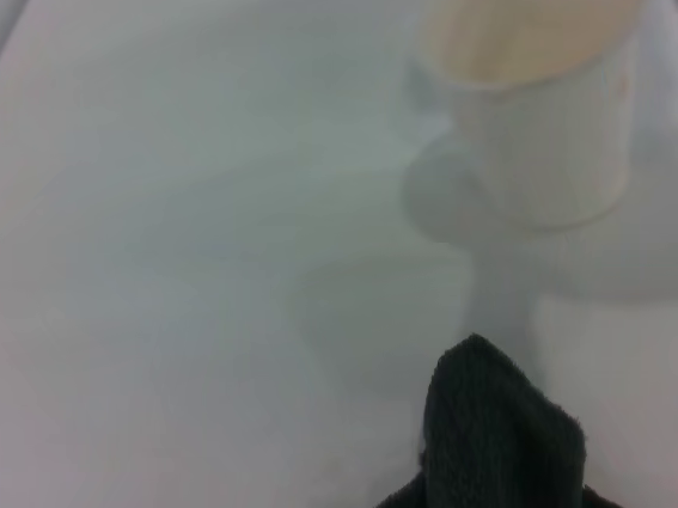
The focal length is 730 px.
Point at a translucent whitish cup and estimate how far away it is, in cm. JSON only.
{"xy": [537, 80], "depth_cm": 21.4}
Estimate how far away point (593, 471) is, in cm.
21.7
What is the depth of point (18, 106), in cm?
48.4
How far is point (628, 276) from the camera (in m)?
0.253
